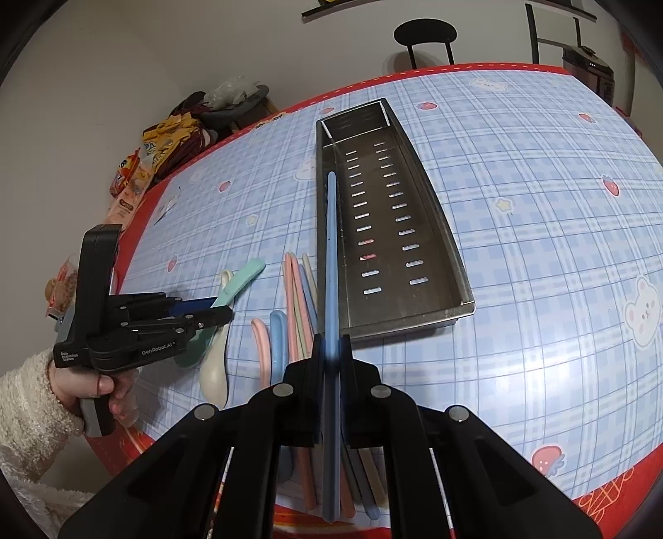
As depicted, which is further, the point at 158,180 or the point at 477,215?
the point at 158,180

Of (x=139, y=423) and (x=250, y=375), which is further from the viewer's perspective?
(x=139, y=423)

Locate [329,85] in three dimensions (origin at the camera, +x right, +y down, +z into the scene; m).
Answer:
(-0.006, -0.905, 0.963)

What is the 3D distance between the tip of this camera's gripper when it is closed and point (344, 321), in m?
0.066

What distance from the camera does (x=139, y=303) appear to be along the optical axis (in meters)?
0.203

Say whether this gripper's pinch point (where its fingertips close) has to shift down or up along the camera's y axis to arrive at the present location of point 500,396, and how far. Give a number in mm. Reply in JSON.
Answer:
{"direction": "down", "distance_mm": 43}

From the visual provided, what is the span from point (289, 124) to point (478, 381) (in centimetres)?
48.5

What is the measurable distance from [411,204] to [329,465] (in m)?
0.212

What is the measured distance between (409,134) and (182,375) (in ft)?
1.311

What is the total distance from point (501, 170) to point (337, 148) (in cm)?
20.8

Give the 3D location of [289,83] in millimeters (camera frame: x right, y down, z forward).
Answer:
(-195, -918, 956)

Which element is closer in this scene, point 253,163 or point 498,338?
point 498,338

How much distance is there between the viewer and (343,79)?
3.070 ft

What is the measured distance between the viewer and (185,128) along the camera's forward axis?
0.756 m

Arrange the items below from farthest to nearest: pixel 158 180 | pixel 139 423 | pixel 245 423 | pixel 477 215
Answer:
pixel 158 180, pixel 139 423, pixel 477 215, pixel 245 423

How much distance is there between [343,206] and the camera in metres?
0.255

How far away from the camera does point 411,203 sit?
22.1 centimetres

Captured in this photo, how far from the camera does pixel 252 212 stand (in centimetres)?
32.0

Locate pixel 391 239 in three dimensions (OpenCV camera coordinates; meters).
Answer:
(0.052, -0.032, 0.214)

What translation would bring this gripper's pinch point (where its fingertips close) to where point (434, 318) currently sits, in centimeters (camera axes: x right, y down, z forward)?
(5.7, -1.3, 0.3)

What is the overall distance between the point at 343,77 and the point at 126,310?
4.057 ft

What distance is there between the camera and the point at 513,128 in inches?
8.30

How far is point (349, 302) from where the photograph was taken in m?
0.203

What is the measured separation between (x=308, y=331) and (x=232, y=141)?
0.509 meters

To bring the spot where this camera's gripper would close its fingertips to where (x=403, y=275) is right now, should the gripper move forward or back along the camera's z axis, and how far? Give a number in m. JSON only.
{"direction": "forward", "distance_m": 0.065}

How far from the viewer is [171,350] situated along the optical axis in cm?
16.3

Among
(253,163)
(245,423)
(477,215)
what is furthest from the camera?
(253,163)
